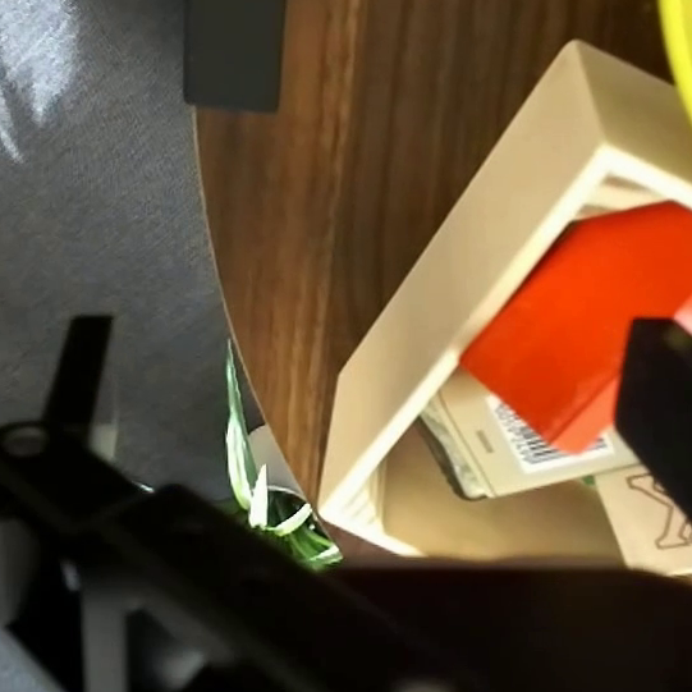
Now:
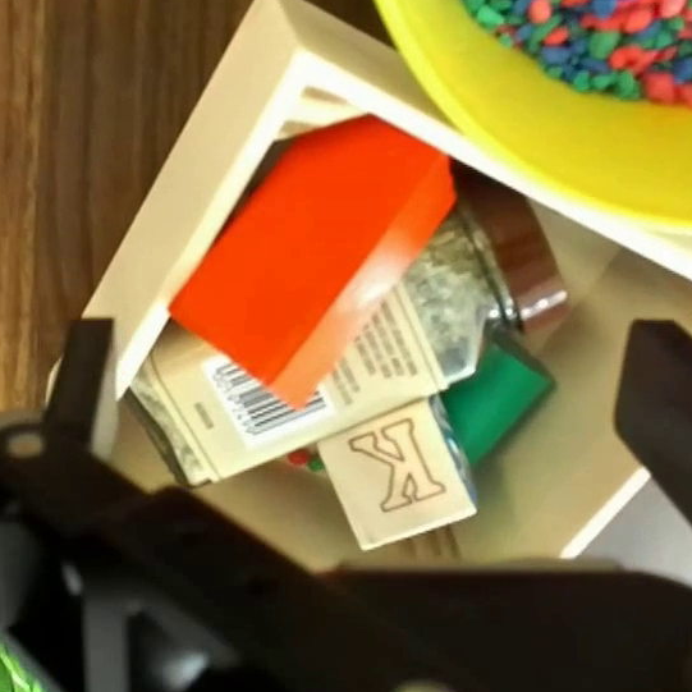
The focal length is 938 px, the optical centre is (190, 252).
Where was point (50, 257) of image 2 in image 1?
[345, 276]
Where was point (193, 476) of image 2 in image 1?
[471, 490]
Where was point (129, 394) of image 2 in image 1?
[419, 417]
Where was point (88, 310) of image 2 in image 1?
[375, 328]
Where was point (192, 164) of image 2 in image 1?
[487, 214]
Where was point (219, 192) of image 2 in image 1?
[513, 259]
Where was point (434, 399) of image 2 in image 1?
out of view
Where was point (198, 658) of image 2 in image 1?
on the gripper
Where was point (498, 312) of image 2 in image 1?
out of view
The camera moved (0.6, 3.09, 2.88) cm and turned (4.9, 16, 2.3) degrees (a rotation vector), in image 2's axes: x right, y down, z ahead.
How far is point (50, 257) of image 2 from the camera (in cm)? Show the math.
Match in image 1: (345, 276)
Lens distortion: small
Corrected for the turn = (345, 276) rotated by (-4.9, -16, -2.3) degrees = (84, 356)
Shift in y = 356 - 257 = 99 px
Pixels from centre = 356 - 252 = 104 px
Depth = (focal length · move down - pixels from centre · move ahead) / shift = (938 · 3.09 - 104 · 2.88) / 99 = (2898.42 - 299.52) / 99 = 2598.9 / 99 = 26.3 cm
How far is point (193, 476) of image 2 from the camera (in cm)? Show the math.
Match in image 1: (471, 490)
Lens distortion: small
Corrected for the turn = (471, 490) rotated by (-4.9, -16, -2.3) degrees = (215, 559)
Shift in y = 559 - 476 = 83 px
Pixels from centre = 559 - 252 = 307 px
Depth = (focal length · move down - pixels from centre · move ahead) / shift = (938 · 3.09 - 307 · 2.88) / 83 = (2898.42 - 884.16) / 83 = 2014.26 / 83 = 24.3 cm
